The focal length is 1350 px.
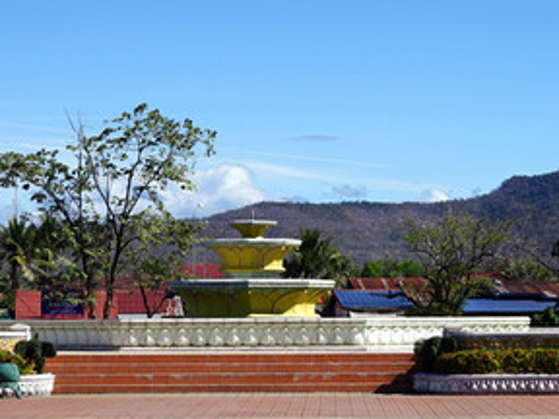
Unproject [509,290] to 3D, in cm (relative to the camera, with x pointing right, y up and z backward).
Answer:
(1047, -367, -6185)

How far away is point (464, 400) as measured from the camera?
908 inches

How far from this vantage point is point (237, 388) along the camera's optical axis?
25359mm

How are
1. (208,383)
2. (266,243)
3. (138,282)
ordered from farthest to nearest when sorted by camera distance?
1. (138,282)
2. (266,243)
3. (208,383)

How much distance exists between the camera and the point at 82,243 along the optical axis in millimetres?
44602

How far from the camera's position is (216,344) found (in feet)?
94.1

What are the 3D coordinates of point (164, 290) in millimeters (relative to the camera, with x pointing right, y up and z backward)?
(-5079, -3542, -59200)

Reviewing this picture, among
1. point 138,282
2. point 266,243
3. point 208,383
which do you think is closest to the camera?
point 208,383

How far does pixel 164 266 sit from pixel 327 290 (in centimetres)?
1681

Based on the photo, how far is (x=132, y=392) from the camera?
25.3 meters

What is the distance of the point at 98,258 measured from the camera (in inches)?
1771

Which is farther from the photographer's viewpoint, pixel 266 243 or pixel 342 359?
pixel 266 243

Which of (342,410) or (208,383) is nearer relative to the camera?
(342,410)

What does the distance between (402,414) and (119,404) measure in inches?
198

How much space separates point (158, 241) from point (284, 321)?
15963mm

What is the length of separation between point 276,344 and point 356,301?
25.5 m

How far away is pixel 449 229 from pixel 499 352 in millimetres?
25489

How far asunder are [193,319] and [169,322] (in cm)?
89

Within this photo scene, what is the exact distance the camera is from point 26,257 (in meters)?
70.3

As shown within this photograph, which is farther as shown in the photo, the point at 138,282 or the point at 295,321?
the point at 138,282

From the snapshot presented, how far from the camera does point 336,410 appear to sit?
831 inches

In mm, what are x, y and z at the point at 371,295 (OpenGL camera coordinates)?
(3790, -3558, -55710)

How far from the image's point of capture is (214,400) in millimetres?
23193
